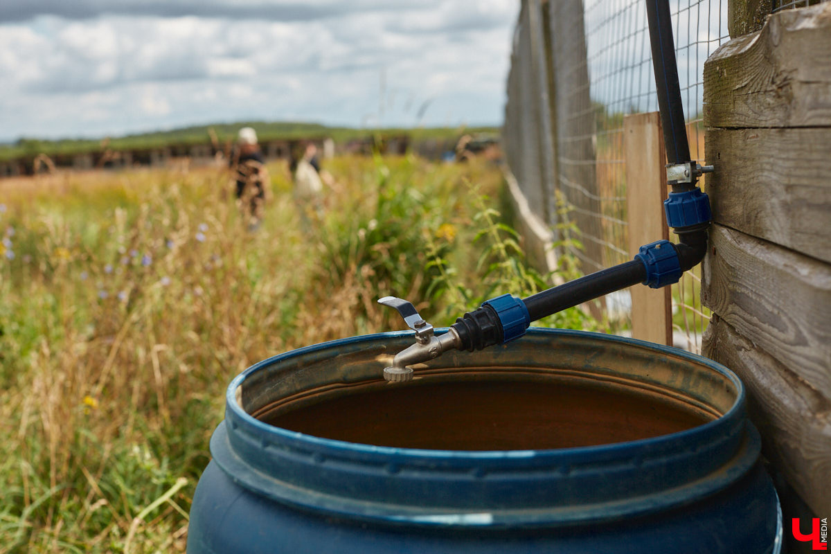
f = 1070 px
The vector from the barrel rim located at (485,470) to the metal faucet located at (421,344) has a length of 0.261 m.
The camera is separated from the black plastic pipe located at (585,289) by 1.158 m.
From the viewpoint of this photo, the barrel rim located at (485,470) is 0.890 m away.
